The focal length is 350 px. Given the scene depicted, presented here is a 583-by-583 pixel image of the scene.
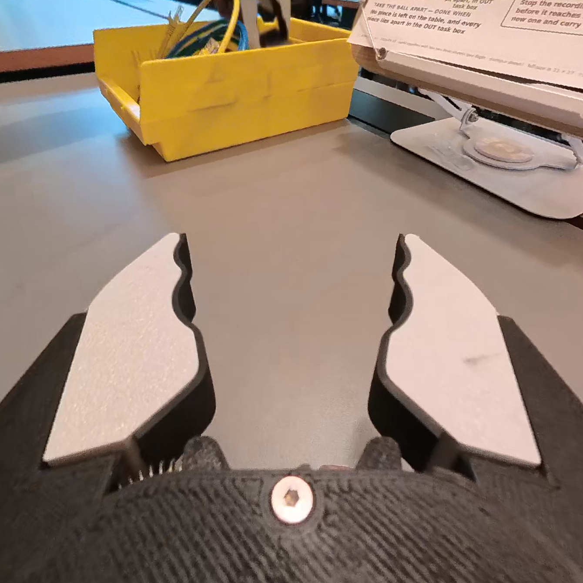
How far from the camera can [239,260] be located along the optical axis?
10.54 inches

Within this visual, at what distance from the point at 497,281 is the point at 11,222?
395 millimetres

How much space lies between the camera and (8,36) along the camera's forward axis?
2.136ft

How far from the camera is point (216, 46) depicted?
40.0 centimetres

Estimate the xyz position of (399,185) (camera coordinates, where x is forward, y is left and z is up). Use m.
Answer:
(0.349, -0.111, 0.110)

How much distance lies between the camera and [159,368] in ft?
0.25

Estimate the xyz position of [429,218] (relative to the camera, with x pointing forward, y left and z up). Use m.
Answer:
(0.309, -0.124, 0.067)

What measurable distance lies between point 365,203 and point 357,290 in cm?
11.7

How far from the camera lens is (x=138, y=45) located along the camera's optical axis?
1.447 ft

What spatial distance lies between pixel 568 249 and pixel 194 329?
31.8cm

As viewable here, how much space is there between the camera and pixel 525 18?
244 mm

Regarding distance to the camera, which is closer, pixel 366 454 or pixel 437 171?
pixel 366 454

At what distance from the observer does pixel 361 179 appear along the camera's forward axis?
1.171 feet

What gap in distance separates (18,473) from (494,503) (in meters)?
0.07

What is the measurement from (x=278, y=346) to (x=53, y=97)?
23.20 inches

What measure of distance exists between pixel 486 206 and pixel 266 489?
346 mm

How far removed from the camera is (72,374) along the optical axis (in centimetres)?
7.4

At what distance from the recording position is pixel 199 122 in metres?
0.36

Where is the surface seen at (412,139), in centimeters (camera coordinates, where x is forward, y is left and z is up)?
(42.0, -15.2, 19.1)
